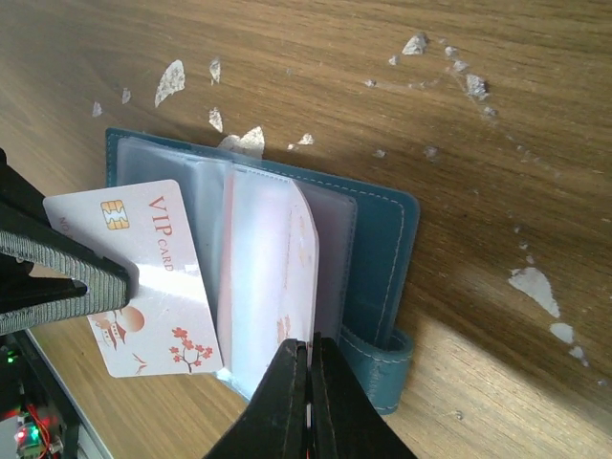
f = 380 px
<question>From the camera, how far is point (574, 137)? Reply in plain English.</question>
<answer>8.2cm or so.</answer>
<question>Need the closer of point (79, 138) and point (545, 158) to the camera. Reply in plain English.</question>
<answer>Point (545, 158) is nearer the lens.</answer>
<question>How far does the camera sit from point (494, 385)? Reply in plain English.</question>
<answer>10.0cm or so.</answer>
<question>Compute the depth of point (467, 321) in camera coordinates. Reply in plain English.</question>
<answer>I'd estimate 10.2cm.</answer>
